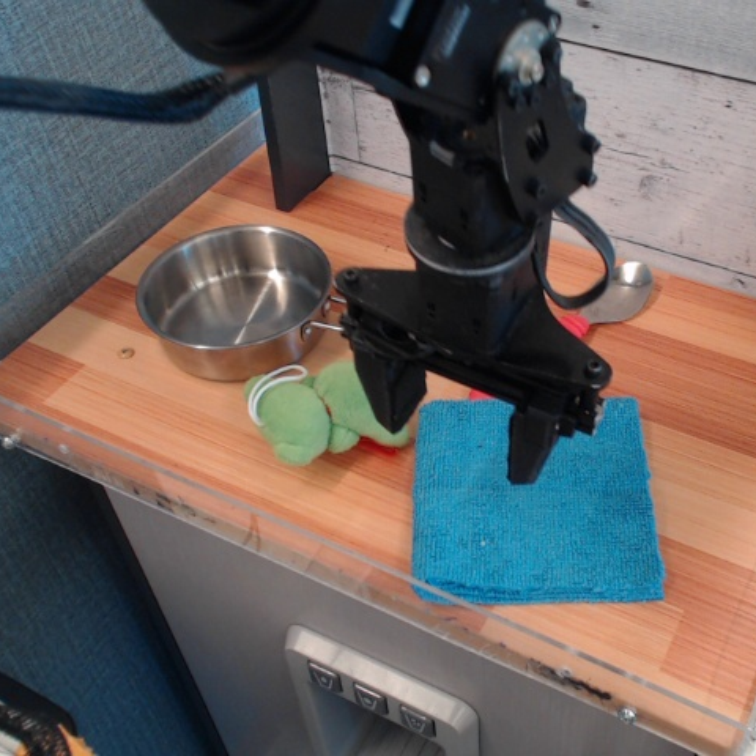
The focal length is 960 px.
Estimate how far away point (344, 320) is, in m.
0.347
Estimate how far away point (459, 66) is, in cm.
21.2
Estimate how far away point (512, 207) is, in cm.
27.2
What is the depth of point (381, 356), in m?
0.337
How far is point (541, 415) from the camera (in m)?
0.320
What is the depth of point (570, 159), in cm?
27.1
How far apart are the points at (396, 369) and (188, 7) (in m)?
0.194
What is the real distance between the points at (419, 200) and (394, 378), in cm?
9.0
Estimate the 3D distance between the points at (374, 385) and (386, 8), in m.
0.177
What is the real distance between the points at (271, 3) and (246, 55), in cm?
1.3
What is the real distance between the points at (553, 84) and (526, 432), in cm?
12.8
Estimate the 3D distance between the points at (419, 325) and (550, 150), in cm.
8.5
